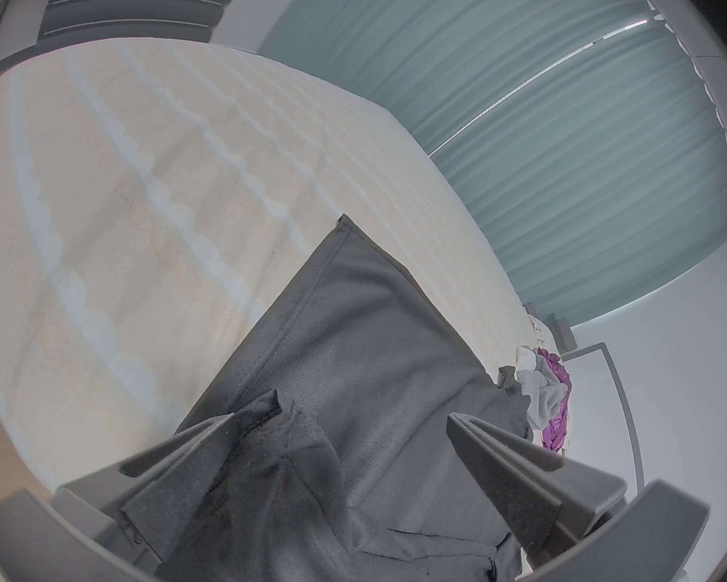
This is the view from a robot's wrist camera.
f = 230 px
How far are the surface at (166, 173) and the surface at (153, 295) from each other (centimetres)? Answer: About 9.6 centimetres.
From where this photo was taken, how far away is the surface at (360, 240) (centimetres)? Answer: About 23.5 centimetres.
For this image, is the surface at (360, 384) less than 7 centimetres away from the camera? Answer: Nope.
